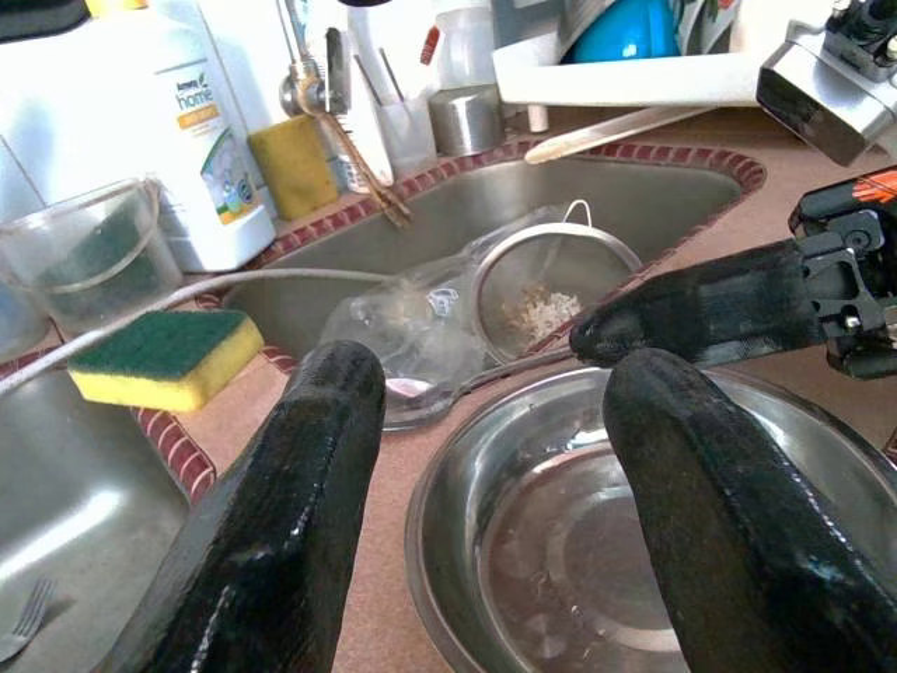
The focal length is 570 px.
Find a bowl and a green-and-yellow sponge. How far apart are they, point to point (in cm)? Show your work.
Bowl: pixel (91, 258), depth ≈ 40.7 cm
Green-and-yellow sponge: pixel (170, 361), depth ≈ 32.7 cm
Gap in the image plane ≈ 12.0 cm
Depth gap = 40.7 − 32.7 = 8.0 cm
Total distance = √(gap in the image plane² + depth gap²) = √(12.0² + 8.0²) = 14.4 cm
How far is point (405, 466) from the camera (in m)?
0.245
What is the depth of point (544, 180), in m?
0.636
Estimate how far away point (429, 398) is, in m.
0.265
